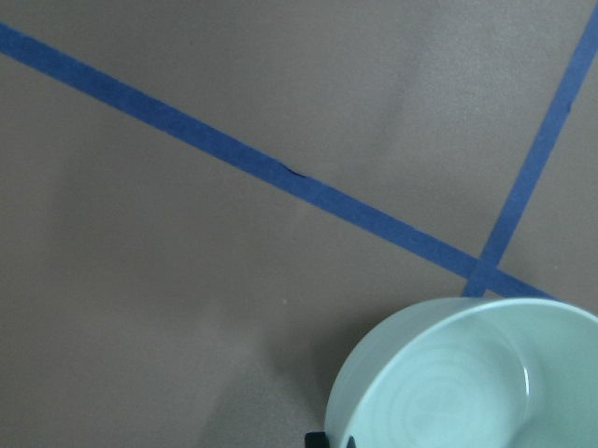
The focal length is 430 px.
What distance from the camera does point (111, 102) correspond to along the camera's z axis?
0.541 feet

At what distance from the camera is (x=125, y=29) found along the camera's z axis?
16.3 cm

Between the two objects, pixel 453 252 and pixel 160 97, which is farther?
pixel 453 252

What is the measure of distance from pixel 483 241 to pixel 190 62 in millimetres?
144

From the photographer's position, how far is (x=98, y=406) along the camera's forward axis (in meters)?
0.176

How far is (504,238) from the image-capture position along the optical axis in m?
0.192

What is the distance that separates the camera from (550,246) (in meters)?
0.195

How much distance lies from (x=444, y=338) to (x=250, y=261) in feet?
0.294

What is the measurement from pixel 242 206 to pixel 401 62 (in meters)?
0.088

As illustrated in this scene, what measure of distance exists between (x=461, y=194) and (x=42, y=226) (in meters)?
0.170

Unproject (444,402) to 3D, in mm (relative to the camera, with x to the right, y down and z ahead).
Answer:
(64, 79, 192)

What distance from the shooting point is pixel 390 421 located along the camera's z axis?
18.9 centimetres

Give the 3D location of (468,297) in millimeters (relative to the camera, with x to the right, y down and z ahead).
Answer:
(75, 32, 192)

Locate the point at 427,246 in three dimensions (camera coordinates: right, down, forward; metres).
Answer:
(0.055, 0.009, 0.187)

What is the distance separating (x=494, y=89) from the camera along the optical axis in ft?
0.606

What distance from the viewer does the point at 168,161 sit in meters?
0.170

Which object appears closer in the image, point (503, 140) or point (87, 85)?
point (87, 85)

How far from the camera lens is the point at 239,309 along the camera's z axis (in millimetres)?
179

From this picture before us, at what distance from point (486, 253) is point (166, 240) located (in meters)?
0.137

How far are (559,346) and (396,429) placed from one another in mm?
76
